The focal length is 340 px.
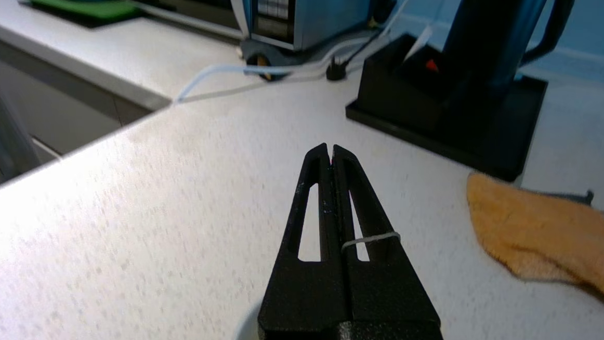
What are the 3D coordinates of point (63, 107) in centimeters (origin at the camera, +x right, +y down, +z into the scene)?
(-60.2, -15.8, 84.3)

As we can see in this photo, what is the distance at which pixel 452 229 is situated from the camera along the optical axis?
1.143 ft

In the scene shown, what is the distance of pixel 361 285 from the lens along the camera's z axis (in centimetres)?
7.6

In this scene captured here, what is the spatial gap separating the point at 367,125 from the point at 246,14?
0.32 meters

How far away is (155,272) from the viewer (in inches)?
11.24

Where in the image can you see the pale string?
(370,238)

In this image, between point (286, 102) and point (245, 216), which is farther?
point (286, 102)

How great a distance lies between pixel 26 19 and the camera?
2.587ft

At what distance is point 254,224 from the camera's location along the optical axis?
1.098 feet

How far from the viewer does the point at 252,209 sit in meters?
0.35

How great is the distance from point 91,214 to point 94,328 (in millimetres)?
123

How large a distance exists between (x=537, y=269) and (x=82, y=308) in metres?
0.38

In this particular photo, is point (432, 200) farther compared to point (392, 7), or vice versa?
point (392, 7)

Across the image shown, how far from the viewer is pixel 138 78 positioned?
57.9 centimetres

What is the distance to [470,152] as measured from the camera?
1.419 ft

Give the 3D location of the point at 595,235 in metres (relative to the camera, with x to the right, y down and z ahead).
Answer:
(0.287, 0.064, 0.328)

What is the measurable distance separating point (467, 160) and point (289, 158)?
224 mm

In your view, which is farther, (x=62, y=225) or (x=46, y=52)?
(x=46, y=52)
